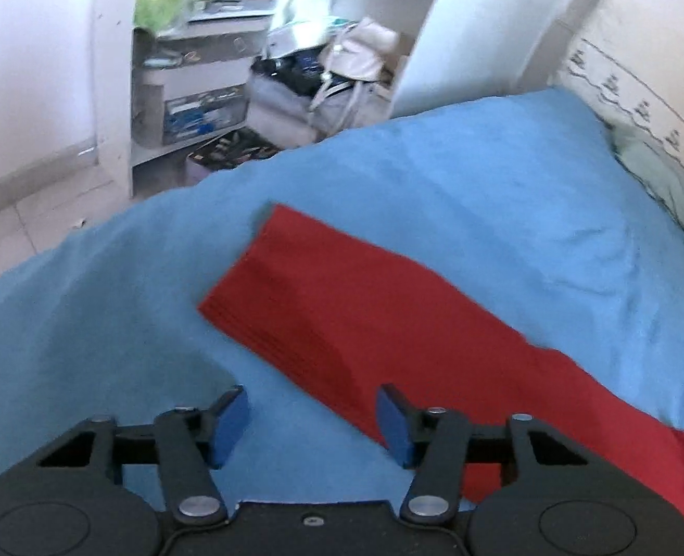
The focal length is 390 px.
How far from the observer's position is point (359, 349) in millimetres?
186

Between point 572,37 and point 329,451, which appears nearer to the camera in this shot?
point 329,451

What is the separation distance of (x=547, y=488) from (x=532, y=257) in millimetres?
279

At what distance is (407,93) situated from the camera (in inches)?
28.98

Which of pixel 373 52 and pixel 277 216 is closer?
pixel 277 216

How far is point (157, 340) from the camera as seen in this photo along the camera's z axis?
0.511ft

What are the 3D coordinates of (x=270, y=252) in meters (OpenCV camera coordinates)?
(-0.037, -0.013, 0.202)

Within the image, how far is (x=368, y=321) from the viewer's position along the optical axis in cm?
19.8

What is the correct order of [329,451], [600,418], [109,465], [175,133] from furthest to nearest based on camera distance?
[175,133]
[600,418]
[329,451]
[109,465]

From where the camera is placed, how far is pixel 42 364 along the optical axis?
12.8 centimetres

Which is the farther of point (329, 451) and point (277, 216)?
point (277, 216)

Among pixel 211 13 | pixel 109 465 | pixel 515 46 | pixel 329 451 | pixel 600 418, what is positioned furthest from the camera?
pixel 515 46

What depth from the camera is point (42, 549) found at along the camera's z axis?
35 millimetres

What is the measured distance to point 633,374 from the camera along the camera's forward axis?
27.4 centimetres

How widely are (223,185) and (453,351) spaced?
16.7 cm

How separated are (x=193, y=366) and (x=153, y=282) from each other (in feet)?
0.159

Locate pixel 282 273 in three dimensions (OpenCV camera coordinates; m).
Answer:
(-0.030, -0.003, 0.197)

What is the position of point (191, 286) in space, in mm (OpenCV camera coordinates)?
(-72, 3, 179)

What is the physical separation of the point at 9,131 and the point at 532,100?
3.791 ft

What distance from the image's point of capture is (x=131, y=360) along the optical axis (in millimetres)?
146

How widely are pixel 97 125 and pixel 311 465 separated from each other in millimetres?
923

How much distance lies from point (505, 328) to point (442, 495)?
0.189 m

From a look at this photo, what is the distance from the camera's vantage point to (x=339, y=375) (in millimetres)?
174
